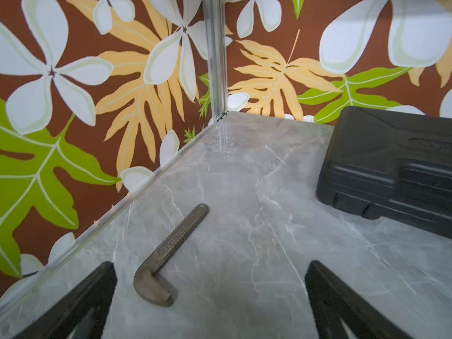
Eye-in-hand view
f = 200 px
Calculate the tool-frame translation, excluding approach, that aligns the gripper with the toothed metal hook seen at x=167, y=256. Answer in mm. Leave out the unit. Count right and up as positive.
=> (-48, -101)
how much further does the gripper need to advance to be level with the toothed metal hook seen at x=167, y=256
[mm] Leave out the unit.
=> 91
